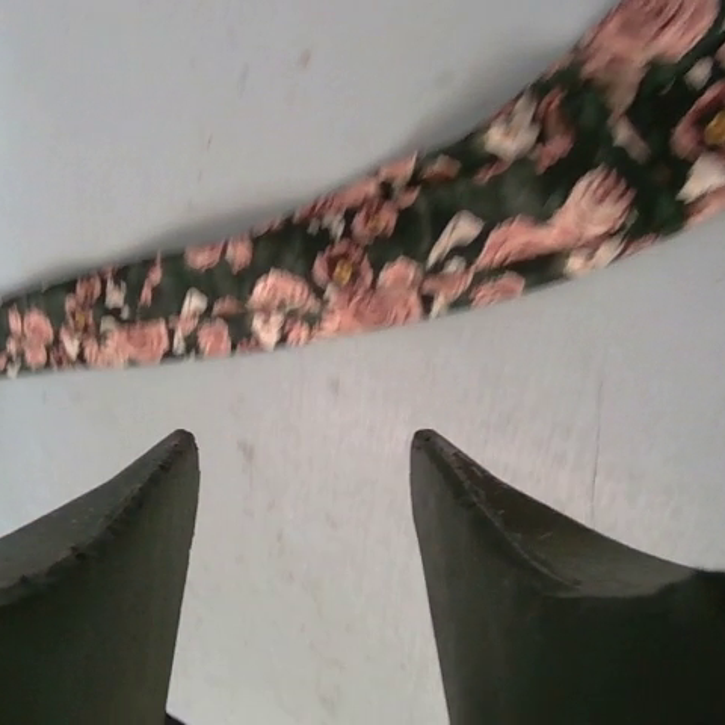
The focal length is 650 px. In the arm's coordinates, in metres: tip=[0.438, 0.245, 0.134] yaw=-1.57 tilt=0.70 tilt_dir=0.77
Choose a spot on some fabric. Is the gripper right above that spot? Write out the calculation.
Fabric: pixel (706, 89)
Spot straight below the gripper: (466, 300)
Offset right in the image ≈ 0.065 m
Offset up in the image ≈ 0.074 m
Image right, in the arm's axes = (cos(yaw), sin(yaw)) = (cos(-1.57), sin(-1.57)) = (0.001, -1.000)
Image up, in the arm's axes = (-sin(yaw), cos(yaw)) = (1.000, 0.001)
Move = offset right × image right + offset up × image up = 0.065 × (0.001, -1.000) + 0.074 × (1.000, 0.001) = (0.074, -0.065) m
New position = tip + move = (0.438, 0.245) + (0.074, -0.065) = (0.512, 0.180) m
Length of the move = √(0.074² + (-0.065)²) = 0.098 m
Lined up (within 0.02 m)? 0.098 ≥ 0.02, so no
